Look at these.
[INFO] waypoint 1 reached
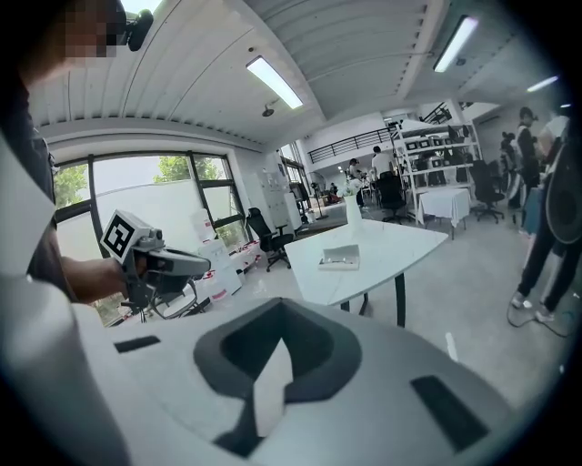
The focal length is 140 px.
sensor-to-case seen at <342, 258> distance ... 0.55 metres
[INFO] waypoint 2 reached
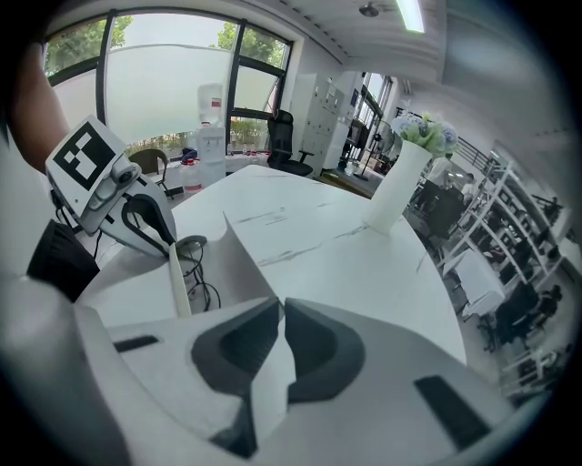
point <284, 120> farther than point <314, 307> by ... 1.49 metres
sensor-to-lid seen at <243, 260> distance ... 0.20 metres
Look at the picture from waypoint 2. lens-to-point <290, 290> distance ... 0.18 metres
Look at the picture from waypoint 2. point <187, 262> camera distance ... 0.17 metres
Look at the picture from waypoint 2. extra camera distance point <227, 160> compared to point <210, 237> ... 1.58 metres
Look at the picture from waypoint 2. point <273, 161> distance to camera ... 1.76 metres
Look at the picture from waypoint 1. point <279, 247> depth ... 2.38 metres
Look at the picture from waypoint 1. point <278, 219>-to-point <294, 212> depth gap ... 0.66 metres
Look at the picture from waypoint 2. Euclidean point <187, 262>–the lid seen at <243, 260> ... 0.08 metres
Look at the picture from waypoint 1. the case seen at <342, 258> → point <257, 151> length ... 3.93 metres
